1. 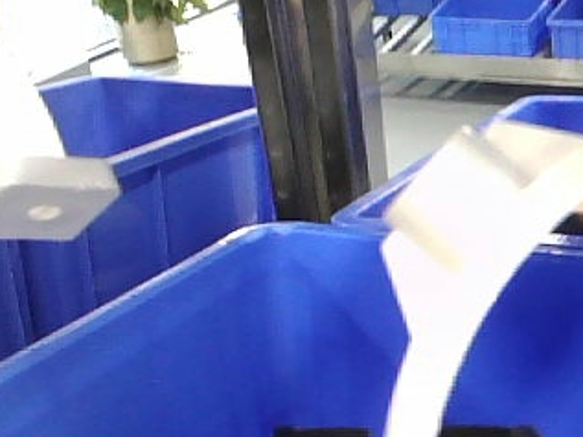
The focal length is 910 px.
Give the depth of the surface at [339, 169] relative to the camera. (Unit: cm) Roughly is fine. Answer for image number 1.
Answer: Approx. 88cm.
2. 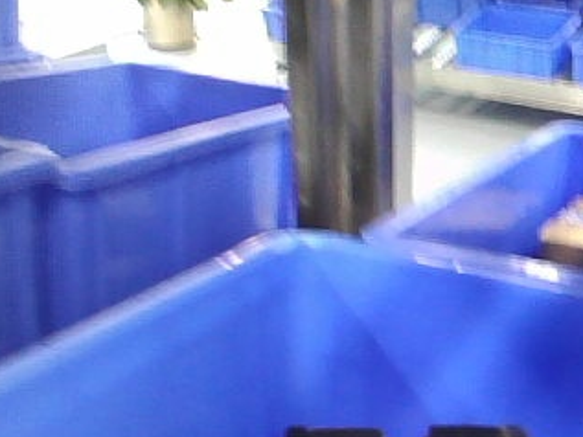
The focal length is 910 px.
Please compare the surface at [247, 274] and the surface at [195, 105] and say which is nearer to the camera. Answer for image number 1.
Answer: The surface at [247, 274].
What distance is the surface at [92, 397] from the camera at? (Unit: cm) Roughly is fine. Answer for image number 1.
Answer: Approx. 47cm.
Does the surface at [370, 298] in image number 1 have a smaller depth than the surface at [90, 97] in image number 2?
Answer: Yes.
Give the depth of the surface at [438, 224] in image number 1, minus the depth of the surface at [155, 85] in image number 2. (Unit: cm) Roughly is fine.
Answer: -103cm.
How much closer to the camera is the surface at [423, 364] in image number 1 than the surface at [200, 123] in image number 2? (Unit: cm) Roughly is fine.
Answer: 101cm.
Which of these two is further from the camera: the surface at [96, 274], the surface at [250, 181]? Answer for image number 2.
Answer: The surface at [250, 181].
